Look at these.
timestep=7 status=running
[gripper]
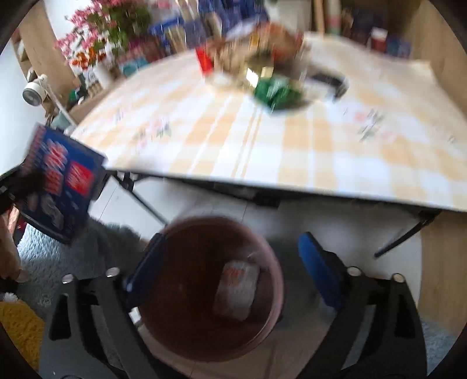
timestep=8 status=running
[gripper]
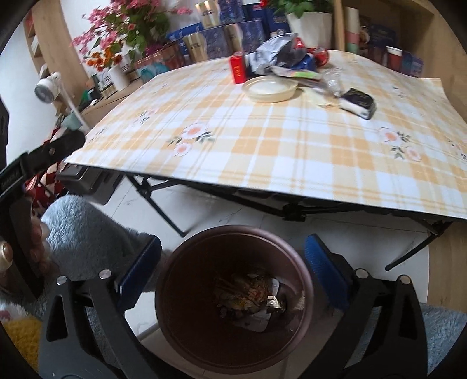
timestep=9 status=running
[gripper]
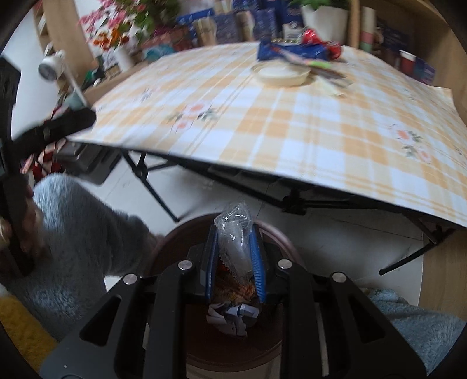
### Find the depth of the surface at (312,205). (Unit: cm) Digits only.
30.8

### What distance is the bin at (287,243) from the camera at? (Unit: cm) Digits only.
25.0

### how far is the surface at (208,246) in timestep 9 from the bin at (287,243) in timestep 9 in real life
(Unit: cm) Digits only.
19.0

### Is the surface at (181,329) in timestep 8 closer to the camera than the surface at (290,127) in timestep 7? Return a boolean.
False

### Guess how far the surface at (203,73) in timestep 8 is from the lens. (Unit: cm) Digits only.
43.7

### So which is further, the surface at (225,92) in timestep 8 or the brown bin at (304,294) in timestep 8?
surface at (225,92) in timestep 8

